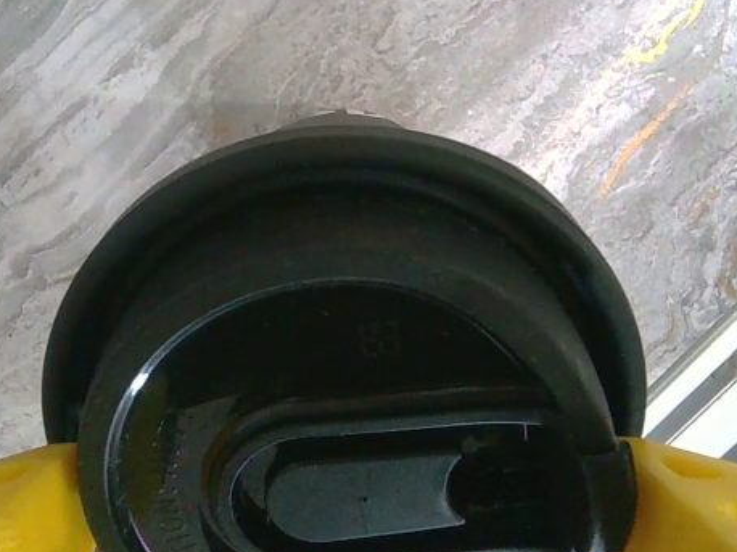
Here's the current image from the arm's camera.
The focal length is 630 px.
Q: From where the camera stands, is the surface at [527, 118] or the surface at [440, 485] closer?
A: Closer: the surface at [440, 485]
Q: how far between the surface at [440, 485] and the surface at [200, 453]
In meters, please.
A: roughly 0.031 metres
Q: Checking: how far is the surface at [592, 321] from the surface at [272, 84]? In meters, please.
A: approx 0.123 metres
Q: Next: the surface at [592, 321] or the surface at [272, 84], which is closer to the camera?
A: The surface at [592, 321] is nearer the lens.
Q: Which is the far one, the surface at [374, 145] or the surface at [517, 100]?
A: the surface at [517, 100]
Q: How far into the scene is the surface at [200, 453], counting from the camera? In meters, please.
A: Depth: 0.082 metres.
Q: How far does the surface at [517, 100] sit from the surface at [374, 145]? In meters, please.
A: Straight line: 0.118 metres.
